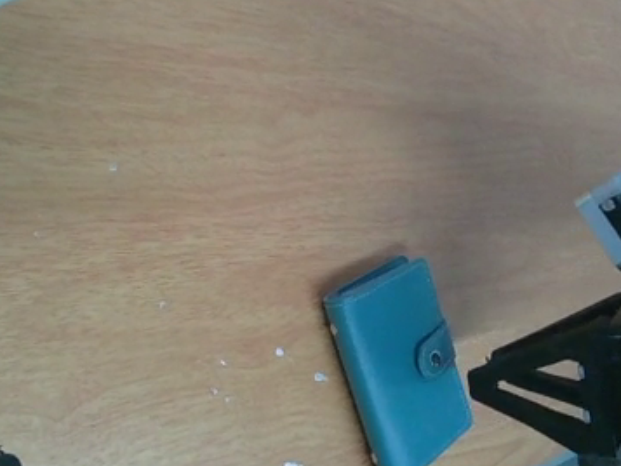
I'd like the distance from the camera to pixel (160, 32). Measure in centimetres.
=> 31 centimetres
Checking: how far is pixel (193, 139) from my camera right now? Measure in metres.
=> 0.31 metres
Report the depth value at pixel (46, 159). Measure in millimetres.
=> 263 millimetres
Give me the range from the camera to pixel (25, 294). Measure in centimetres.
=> 25 centimetres
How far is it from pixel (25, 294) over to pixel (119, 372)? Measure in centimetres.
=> 5 centimetres
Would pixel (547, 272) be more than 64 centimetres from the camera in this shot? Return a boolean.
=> false
